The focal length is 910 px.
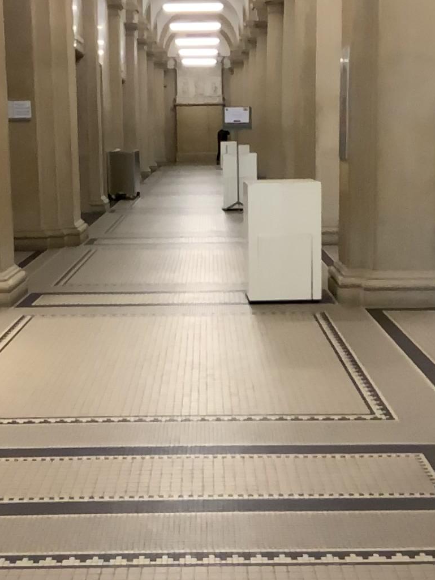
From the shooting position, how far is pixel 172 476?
3.84 metres

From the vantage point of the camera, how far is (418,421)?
177 inches

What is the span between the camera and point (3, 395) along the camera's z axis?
4901 mm

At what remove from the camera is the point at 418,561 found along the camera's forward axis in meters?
3.08

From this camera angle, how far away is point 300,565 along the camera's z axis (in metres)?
3.07

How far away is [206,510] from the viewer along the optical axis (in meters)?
3.50

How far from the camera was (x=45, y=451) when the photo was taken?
13.5 feet
